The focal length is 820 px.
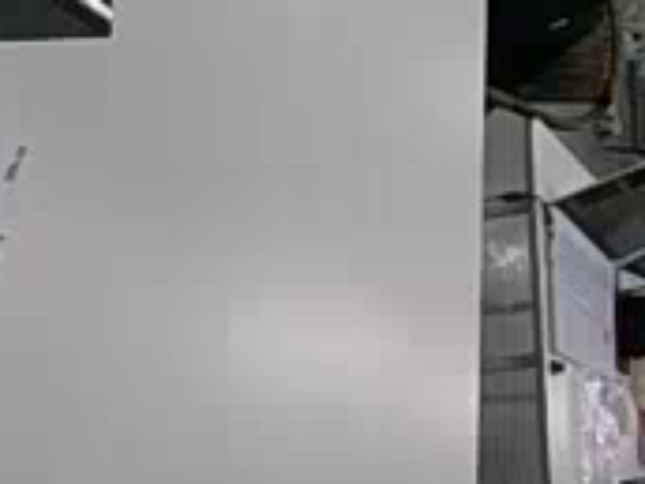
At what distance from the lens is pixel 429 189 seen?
2.197 feet

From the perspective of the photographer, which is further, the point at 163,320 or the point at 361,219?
the point at 361,219

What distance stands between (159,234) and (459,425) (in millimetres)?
349

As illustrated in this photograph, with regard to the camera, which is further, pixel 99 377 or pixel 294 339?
pixel 294 339

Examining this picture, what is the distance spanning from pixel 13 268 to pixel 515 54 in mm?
1323

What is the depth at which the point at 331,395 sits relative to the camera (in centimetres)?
52.0

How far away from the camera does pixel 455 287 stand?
0.686 m

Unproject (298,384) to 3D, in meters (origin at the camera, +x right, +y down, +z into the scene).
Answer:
(-0.013, 0.085, 0.492)

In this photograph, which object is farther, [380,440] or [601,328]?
[601,328]

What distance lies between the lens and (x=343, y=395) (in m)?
0.531

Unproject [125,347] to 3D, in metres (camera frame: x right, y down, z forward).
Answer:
(-0.085, 0.048, 0.385)

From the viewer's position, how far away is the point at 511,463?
3.223m

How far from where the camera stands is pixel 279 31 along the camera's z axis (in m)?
0.529

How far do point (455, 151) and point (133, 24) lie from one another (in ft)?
1.191

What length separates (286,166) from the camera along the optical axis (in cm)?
51.5

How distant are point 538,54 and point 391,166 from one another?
100.8cm

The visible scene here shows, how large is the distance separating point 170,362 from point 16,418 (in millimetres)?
83

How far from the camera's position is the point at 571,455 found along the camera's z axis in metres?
1.215

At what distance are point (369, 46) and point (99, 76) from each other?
0.878ft

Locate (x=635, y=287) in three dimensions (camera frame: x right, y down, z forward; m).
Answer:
(0.627, 0.087, 1.557)

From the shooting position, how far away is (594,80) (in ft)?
5.402

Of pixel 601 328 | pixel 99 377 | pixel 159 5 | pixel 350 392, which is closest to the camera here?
pixel 99 377

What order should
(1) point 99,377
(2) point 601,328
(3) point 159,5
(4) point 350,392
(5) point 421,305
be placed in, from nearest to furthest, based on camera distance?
(1) point 99,377 < (3) point 159,5 < (4) point 350,392 < (5) point 421,305 < (2) point 601,328
